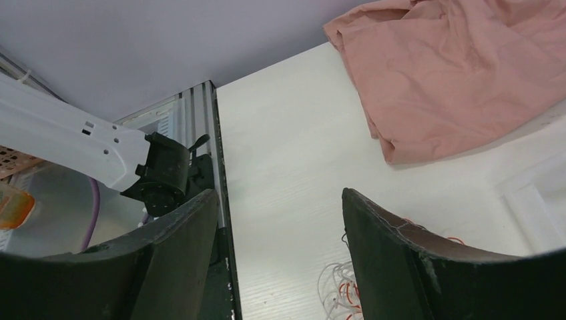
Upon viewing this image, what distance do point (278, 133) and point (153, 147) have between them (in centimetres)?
21.5

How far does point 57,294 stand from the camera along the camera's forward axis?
0.048 metres

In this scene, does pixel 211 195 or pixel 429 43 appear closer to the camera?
pixel 211 195

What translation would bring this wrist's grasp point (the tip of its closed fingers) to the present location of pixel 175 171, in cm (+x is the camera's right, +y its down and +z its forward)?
(-13.1, -0.4, 20.9)

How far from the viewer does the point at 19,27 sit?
0.486 m

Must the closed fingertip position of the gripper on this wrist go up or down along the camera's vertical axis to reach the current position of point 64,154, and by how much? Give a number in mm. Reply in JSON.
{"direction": "up", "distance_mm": 24}

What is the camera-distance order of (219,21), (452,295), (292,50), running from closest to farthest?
(452,295) → (219,21) → (292,50)

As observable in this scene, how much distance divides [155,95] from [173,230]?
638 mm

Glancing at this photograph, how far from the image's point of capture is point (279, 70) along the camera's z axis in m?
0.589

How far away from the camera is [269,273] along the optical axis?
0.378 metres

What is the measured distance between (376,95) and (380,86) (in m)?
0.018

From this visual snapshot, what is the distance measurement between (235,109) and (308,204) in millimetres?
260

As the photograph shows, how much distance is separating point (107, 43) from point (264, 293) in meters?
0.527

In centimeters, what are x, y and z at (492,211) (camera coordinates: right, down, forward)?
(24.6, 5.8, 33.3)

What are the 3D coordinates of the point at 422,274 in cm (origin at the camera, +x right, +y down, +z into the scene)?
(3.2, 2.5, 6.4)

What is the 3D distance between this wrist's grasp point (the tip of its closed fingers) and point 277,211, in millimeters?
279

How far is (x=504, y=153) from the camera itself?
14.29 inches

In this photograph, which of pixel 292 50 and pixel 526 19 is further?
pixel 292 50

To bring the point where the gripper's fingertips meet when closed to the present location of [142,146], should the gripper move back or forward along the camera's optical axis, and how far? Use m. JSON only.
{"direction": "forward", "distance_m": 0.190}

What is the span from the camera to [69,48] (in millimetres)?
531

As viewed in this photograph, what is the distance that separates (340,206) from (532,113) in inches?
10.17

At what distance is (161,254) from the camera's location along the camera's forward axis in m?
0.079

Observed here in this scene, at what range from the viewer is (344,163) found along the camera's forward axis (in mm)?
429

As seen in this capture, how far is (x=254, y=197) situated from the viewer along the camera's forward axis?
44.8 cm

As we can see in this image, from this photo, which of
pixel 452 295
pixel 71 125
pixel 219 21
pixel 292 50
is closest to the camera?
pixel 452 295

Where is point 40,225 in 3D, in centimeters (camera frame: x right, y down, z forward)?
(-48.0, 12.9, 56.8)

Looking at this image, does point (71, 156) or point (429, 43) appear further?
point (429, 43)
